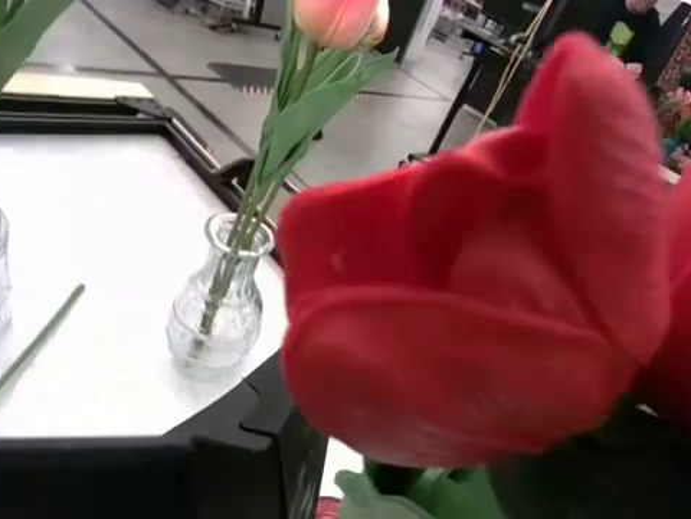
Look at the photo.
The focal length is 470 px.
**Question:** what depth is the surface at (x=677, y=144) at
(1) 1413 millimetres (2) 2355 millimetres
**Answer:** 2

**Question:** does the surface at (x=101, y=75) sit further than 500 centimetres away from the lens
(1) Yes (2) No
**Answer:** 2

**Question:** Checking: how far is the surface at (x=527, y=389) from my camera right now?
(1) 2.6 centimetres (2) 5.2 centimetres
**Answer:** 2

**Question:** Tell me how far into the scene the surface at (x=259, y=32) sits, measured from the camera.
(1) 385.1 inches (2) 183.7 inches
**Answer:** 2

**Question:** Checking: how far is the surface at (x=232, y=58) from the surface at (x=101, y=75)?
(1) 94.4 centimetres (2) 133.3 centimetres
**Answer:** 2

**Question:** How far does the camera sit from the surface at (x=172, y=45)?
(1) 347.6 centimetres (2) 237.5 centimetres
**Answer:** 1

